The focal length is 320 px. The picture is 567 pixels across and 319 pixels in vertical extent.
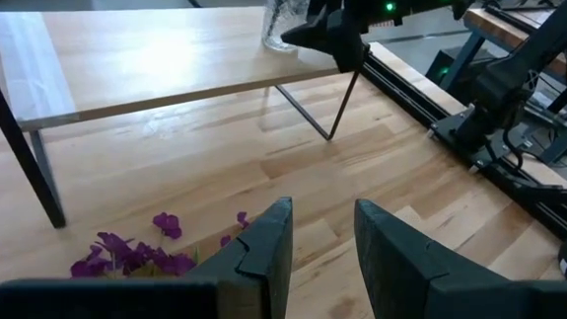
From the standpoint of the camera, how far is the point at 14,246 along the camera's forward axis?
13.35 inches

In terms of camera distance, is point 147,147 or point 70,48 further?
point 147,147

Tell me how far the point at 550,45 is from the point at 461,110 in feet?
0.917

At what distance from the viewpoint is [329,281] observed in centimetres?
40.1

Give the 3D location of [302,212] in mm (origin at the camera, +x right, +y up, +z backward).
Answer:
(28, -77, -463)

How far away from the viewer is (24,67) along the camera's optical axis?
11.86 inches

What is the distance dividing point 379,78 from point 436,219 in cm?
37.1

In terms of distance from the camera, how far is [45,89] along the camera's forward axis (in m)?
0.290

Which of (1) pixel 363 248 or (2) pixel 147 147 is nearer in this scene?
(1) pixel 363 248

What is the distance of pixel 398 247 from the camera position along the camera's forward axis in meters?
0.073

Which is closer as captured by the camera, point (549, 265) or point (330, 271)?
point (330, 271)

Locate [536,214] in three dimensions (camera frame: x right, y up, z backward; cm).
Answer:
(46.0, -10.0, -55.2)

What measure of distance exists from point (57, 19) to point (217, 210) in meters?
0.286

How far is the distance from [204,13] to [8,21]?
21.8 centimetres

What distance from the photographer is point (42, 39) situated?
0.335m

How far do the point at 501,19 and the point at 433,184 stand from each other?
1351mm

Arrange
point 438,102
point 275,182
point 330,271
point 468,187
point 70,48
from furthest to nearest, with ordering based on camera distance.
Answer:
1. point 438,102
2. point 468,187
3. point 275,182
4. point 330,271
5. point 70,48

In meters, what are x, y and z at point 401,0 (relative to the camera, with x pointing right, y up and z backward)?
(0.132, 0.177, -0.347)

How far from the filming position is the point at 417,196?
21.07 inches

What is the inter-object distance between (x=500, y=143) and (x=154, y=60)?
640mm

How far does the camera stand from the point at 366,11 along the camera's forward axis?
1.186 ft

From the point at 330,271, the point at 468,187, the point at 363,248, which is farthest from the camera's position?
the point at 468,187

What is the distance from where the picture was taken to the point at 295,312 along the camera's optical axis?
1.197 feet
